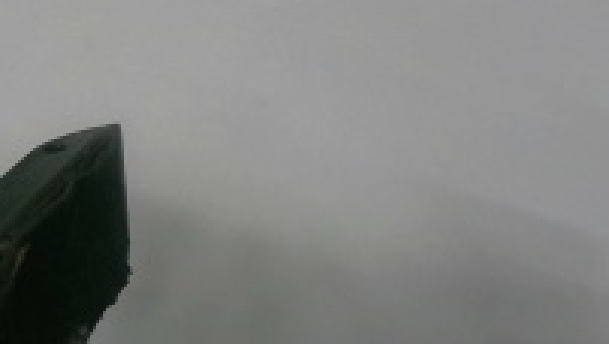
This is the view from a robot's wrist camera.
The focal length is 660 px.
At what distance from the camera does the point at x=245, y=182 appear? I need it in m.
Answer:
0.143 m.
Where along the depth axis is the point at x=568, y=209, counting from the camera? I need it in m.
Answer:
0.150 m.
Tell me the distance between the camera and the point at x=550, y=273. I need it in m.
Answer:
0.139 m.
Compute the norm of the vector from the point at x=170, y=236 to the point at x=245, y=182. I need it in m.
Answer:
0.020 m.
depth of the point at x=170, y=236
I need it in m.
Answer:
0.134 m.
